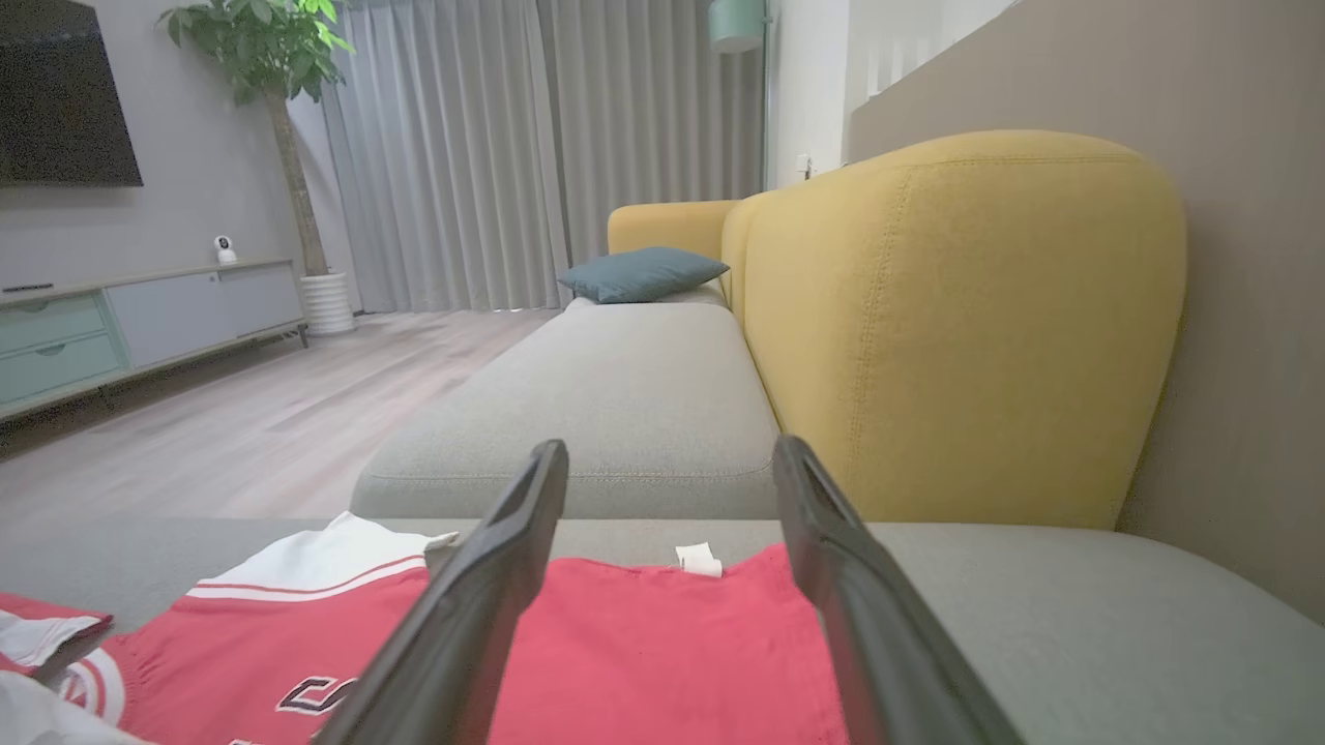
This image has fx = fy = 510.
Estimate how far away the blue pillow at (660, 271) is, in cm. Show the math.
Actual size ≈ 50.5 cm
Opposite edges: (572, 289), (716, 261)
Size in the image = √((716 - 572)² + (289 - 261)²) = 147 px
Depth = focal length · actual size / size in the image = 510 · 50.5 / 147 = 175.2 cm
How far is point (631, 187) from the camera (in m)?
3.513
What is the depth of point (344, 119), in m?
3.421
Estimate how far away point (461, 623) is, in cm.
7.0
